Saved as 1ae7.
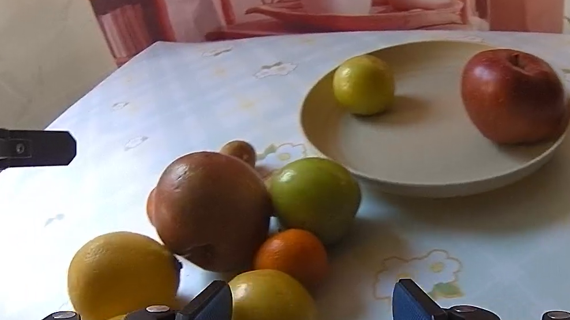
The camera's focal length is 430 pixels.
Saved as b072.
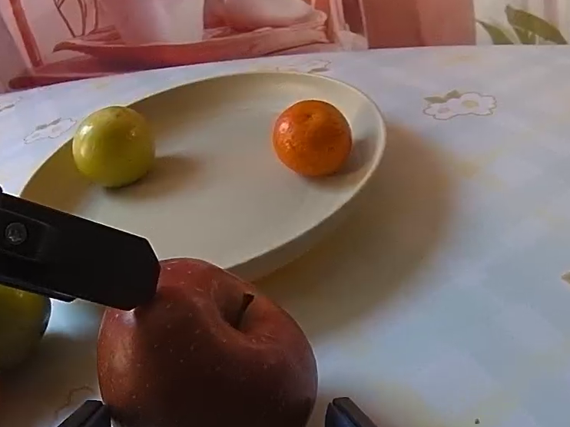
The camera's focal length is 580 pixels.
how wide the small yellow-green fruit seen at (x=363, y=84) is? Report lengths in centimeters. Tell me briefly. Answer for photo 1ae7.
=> Edge to edge, the small yellow-green fruit seen at (x=363, y=84) spans 4.7 centimeters.
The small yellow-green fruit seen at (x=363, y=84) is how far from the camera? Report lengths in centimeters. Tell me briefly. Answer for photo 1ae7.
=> The camera is separated from the small yellow-green fruit seen at (x=363, y=84) by 30.8 centimeters.
